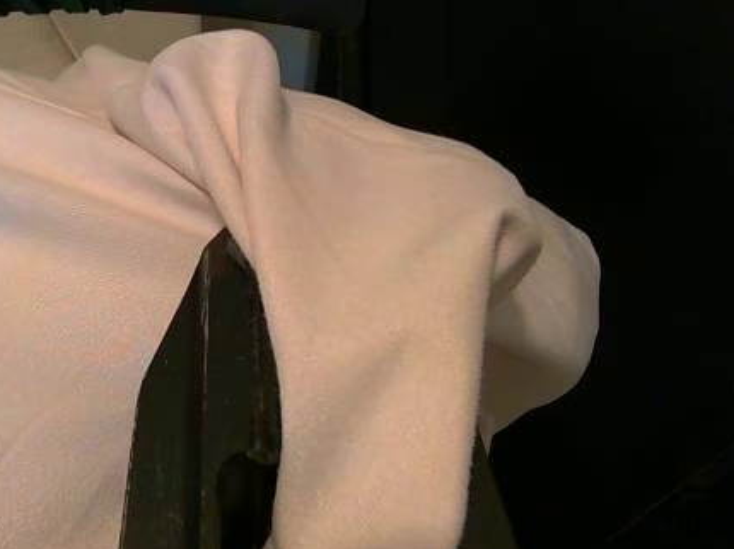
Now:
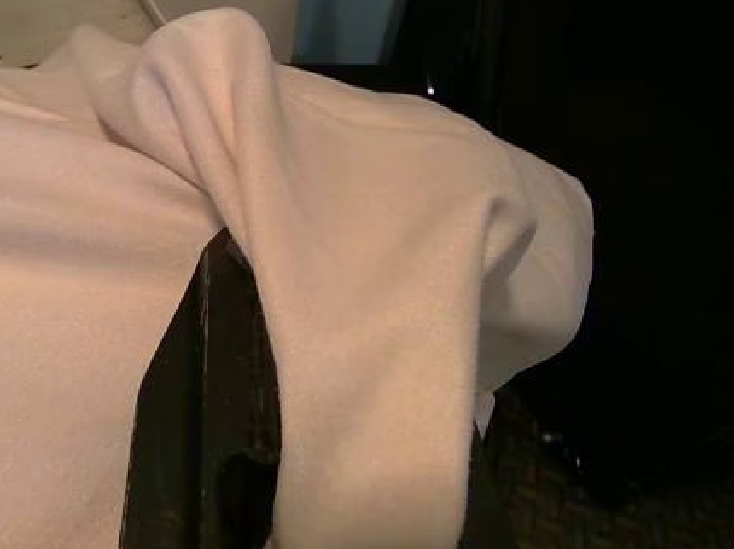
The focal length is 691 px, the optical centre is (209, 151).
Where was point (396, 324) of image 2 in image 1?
on the gripper
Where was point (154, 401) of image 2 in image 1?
on the gripper
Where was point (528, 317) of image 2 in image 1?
on the gripper
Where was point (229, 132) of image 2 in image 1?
moved
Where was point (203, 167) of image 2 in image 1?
moved
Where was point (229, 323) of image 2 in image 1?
on the gripper
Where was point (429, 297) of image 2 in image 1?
on the gripper
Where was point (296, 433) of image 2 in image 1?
on the gripper
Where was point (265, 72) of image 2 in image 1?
on the gripper
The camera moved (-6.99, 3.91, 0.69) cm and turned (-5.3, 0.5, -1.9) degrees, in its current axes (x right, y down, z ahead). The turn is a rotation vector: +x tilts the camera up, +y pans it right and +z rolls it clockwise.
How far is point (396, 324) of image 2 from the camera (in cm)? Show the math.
In image 1: it moves with the camera, so can't triangulate
Depth by eye ≈ 7.1 cm
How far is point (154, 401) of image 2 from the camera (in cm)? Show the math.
In image 1: it moves with the camera, so can't triangulate
Depth by eye ≈ 7.1 cm
